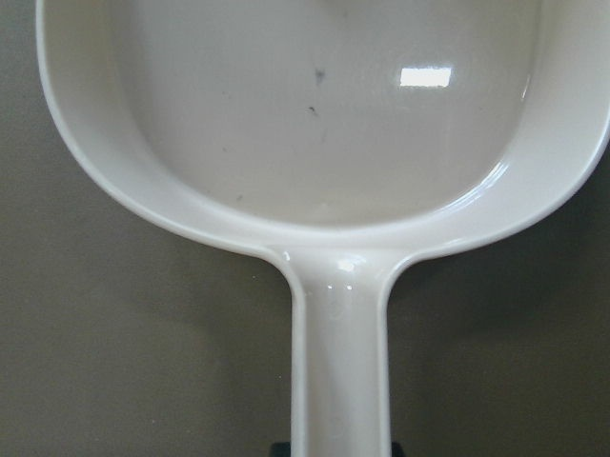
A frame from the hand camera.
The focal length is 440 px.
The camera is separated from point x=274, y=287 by 0.210 m.
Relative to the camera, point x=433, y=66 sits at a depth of 0.209 m.
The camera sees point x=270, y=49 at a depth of 0.206 m.
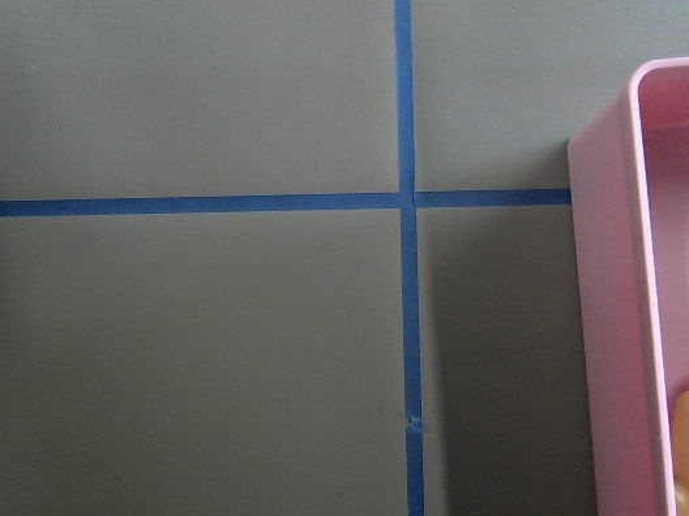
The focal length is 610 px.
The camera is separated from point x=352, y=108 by 0.376 m.
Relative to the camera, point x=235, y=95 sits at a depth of 0.377 m.
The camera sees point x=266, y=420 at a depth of 0.371 m.
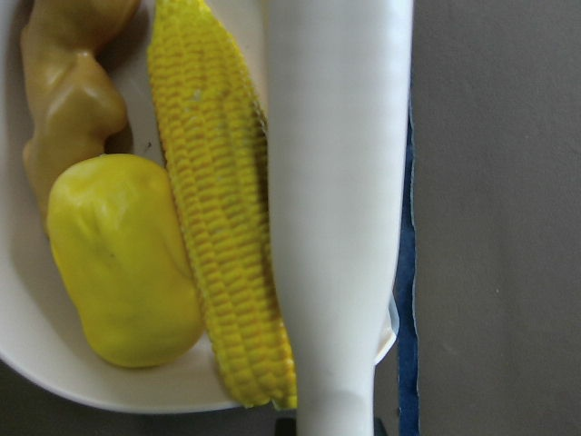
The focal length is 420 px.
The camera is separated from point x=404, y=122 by 0.112 m.
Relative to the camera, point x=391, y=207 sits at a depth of 0.111 m.
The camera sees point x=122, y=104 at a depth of 0.191 m.
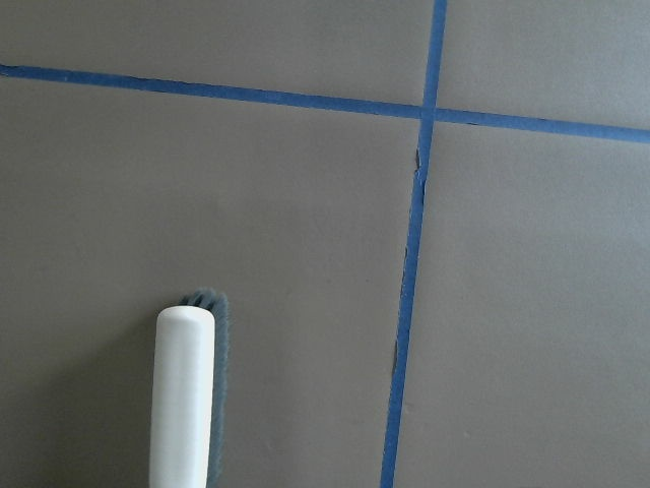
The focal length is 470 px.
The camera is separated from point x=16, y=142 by 0.373 m.
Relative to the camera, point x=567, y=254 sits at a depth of 0.364 m.
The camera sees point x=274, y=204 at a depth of 0.369 m.
